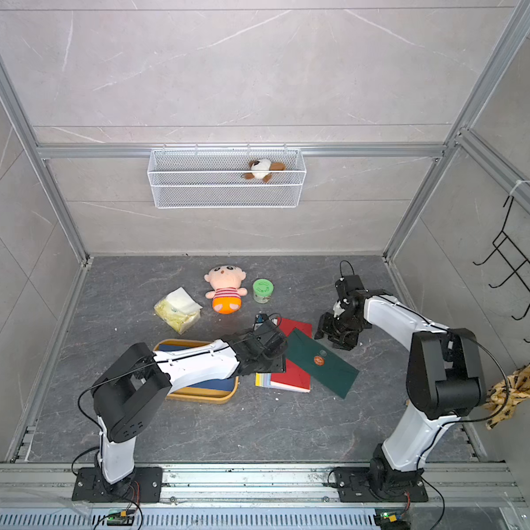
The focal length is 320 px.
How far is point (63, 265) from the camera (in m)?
1.128
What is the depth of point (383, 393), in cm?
89.2
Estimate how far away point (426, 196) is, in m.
1.038
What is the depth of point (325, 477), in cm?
76.0
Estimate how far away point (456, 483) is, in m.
0.766
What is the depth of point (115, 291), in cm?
112.1
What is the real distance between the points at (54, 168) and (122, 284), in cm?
42.1
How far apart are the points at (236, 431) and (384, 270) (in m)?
0.814
